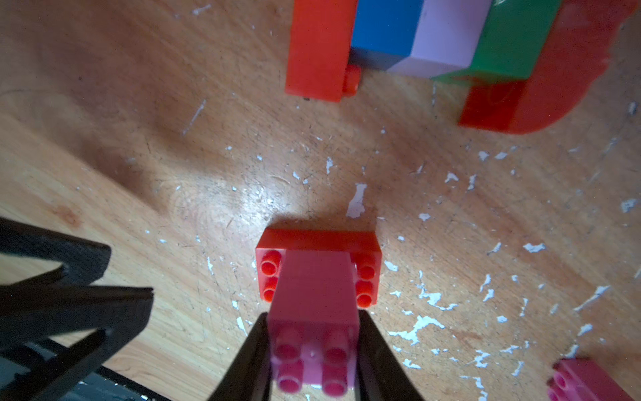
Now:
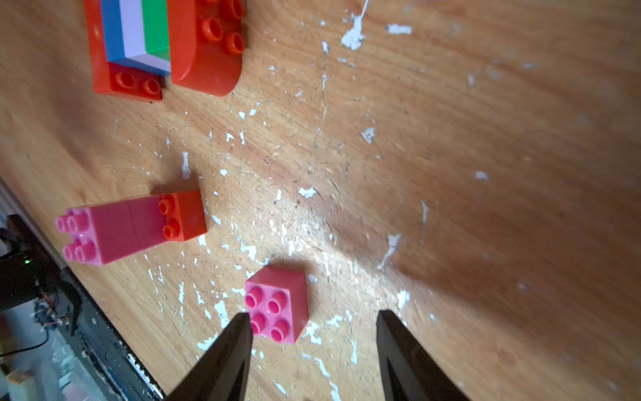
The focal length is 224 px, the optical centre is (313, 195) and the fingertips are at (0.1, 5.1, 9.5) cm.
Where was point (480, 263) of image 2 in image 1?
out of view
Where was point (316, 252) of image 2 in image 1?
[518, 298]
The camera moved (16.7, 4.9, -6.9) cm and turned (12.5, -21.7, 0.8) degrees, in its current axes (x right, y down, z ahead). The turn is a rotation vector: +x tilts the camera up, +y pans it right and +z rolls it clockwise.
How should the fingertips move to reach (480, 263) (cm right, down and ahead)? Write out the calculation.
In image 1: out of view, so can't triangulate
Depth by eye ≈ 10.1 cm
Right of the camera ≈ 7.5 cm
Down from the camera ≈ 2.9 cm
Offset = (right, down, depth) - fingertips = (7.5, 2.9, 10.1) - (0.1, 5.1, 9.5) = (7.4, -2.2, 0.6) cm
If I closed now, would that point be between the fingertips? no
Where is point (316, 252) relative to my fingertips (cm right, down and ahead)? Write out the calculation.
In image 1: (518, 298)
Lens distortion: small
Without the rotation = (518, 298) rotated by (-12.5, 21.7, -0.8) degrees = (884, 483)
Shift in x = 884 - 316 = 568 px
Pixels from centre = 884 - 313 = 571 px
Depth = (focal length × move right - pixels from centre × move ahead) / shift = (224 × 16.7 - 571 × (-6.9)) / 568 = (3740.8 - (-3939.9)) / 568 = 7680.7 / 568 = 13.5 cm
Right of the camera ≈ 0.2 cm
Down from the camera ≈ 3.2 cm
Offset = (right, down, depth) - fingertips = (0.2, 3.2, 13.5) - (0.1, 5.1, 9.5) = (0.1, -1.9, 4.0) cm
If I closed now, would that point be between the fingertips? no
